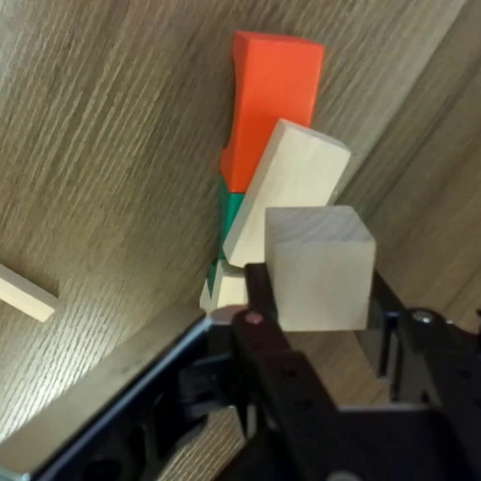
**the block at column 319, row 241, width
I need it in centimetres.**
3.2

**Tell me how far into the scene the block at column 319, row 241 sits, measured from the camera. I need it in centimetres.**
14.5

